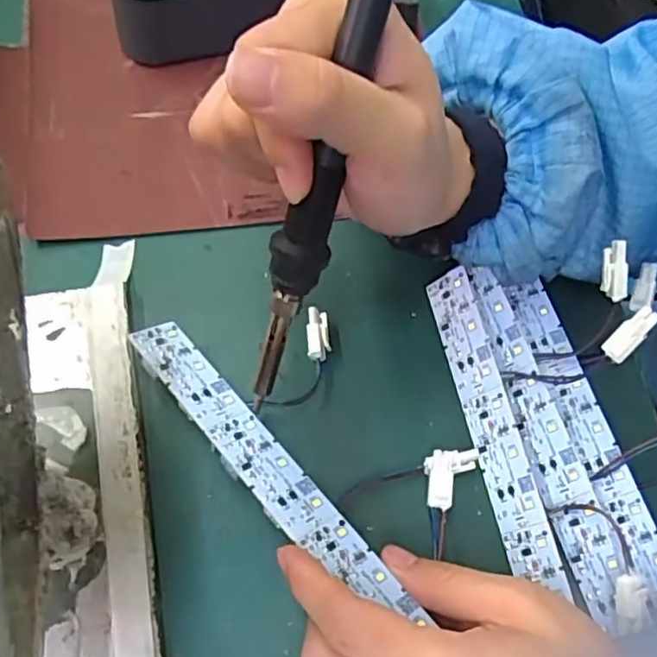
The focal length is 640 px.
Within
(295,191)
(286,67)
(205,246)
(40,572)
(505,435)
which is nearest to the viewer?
(286,67)

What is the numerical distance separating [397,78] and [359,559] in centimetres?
17.8

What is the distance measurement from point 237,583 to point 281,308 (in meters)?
0.123

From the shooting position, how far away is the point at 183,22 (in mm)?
373

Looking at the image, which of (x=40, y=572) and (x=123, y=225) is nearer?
(x=40, y=572)

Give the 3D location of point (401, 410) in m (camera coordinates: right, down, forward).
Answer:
(0.037, 0.042, 0.311)

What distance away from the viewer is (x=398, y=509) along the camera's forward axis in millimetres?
291

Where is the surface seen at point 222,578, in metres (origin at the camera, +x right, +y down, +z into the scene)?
(-0.046, 0.111, 0.275)

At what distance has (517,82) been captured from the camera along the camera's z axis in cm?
26.4

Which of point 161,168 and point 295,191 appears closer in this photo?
point 295,191

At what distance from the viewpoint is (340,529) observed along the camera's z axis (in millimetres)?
255

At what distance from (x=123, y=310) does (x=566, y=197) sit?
0.212 meters

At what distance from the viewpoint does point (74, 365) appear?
1.022ft

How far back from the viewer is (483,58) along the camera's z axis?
10.61 inches

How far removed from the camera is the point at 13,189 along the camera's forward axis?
14.03 inches

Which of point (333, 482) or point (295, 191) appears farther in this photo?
point (333, 482)

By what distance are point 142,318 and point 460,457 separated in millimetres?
171

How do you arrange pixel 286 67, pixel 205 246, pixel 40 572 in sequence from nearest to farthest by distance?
pixel 286 67
pixel 40 572
pixel 205 246

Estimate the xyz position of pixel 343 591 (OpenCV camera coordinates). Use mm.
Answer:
(6, 95, 219)

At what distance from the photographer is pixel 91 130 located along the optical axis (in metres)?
0.377

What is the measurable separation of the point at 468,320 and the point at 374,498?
0.097 m

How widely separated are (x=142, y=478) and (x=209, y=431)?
4.0 cm

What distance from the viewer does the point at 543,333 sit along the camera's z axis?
310 mm
